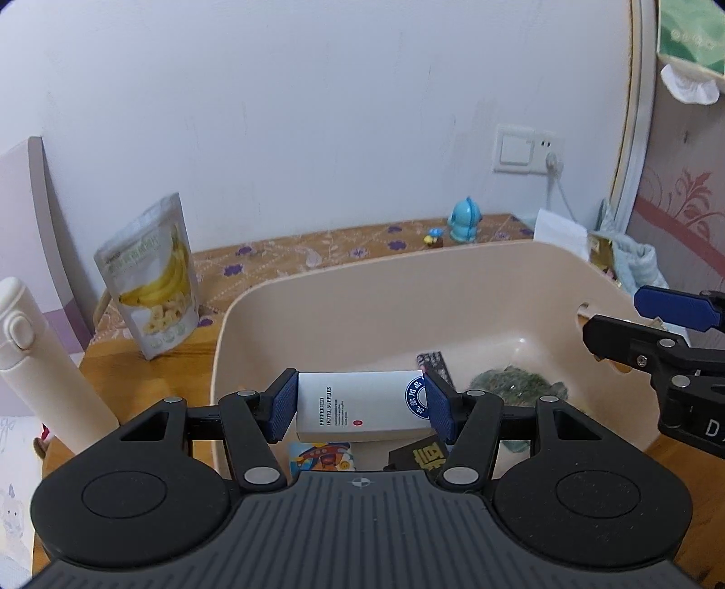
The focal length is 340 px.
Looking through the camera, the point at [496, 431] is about 77 millimeters away.
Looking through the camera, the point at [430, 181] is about 556 millimeters away.
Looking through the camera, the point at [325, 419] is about 131 millimeters away.
